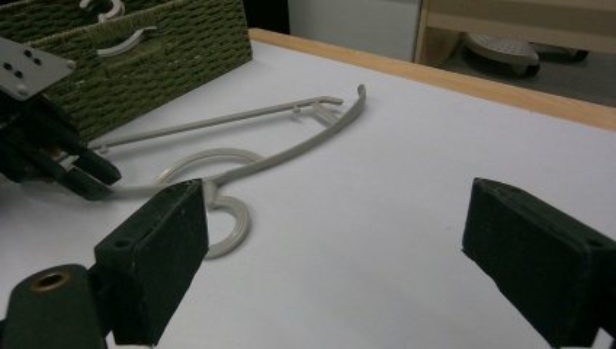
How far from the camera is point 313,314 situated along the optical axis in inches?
8.59

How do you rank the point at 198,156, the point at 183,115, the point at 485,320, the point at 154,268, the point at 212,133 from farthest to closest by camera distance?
the point at 183,115 > the point at 212,133 > the point at 198,156 > the point at 485,320 > the point at 154,268

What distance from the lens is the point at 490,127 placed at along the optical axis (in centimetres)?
35.4

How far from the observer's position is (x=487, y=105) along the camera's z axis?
386mm

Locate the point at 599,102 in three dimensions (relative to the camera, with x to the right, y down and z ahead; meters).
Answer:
(1.276, -0.313, 1.373)

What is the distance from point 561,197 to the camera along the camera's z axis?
0.274 metres

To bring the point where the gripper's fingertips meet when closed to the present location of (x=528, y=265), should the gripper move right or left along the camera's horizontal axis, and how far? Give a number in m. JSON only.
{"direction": "right", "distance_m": 0.043}

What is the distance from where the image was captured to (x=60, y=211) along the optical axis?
311 millimetres

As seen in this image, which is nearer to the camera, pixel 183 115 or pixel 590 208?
pixel 590 208

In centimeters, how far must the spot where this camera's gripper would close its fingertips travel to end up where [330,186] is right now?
19.5

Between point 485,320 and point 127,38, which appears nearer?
point 485,320

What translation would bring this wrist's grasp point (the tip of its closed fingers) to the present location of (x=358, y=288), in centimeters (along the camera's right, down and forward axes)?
(2.8, 7.7, 11.7)

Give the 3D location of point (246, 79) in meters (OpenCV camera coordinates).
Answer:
(-0.095, -0.148, 0.491)

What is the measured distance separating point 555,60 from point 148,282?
2.196 metres

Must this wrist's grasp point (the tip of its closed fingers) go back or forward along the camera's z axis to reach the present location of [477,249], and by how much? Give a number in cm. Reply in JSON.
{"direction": "back", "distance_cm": 2.2}

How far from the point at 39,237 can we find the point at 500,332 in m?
0.381

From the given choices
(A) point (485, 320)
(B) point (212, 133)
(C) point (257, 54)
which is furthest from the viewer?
(C) point (257, 54)

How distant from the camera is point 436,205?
0.279 metres

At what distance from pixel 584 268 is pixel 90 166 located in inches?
14.27

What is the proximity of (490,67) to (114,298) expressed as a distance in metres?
1.998

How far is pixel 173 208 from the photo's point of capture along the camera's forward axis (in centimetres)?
7.7

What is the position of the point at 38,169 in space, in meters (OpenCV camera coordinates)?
(-0.234, -0.004, 0.273)

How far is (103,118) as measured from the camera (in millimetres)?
400

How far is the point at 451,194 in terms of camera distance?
11.30 inches

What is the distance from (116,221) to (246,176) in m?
0.127

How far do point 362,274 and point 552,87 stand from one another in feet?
5.742
